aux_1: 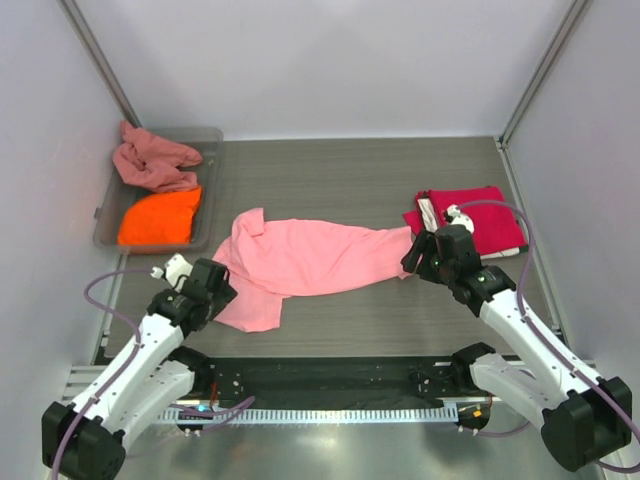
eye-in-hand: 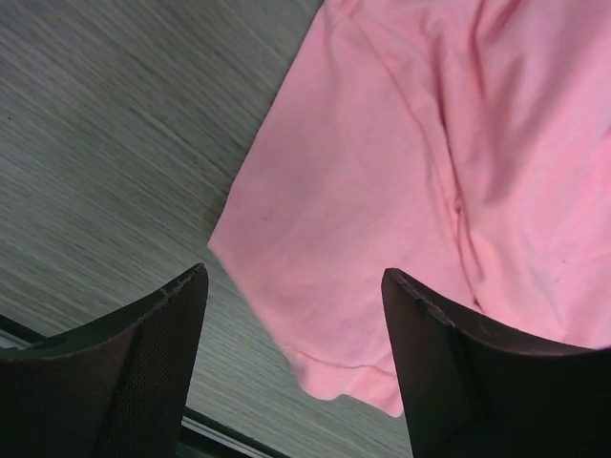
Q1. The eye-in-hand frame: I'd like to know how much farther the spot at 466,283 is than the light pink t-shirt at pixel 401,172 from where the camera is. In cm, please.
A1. The range offset of the spot at 466,283 beyond the light pink t-shirt at pixel 401,172 is 3.3 cm.

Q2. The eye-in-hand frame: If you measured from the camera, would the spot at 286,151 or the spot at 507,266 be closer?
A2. The nearer to the camera, of the spot at 286,151 and the spot at 507,266, is the spot at 286,151.

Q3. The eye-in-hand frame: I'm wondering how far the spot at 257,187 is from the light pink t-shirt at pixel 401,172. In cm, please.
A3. As the crow flies, the light pink t-shirt at pixel 401,172 to the spot at 257,187 is 7.8 cm.

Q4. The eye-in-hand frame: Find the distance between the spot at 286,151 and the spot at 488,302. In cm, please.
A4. Going straight from the spot at 286,151 to the spot at 488,302 covers 16.0 cm.

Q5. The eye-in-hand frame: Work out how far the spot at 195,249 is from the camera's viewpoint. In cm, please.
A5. The depth of the spot at 195,249 is 18.8 cm.

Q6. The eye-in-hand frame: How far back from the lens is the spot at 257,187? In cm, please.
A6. From where the picture was taken, the spot at 257,187 is about 18.6 cm away.

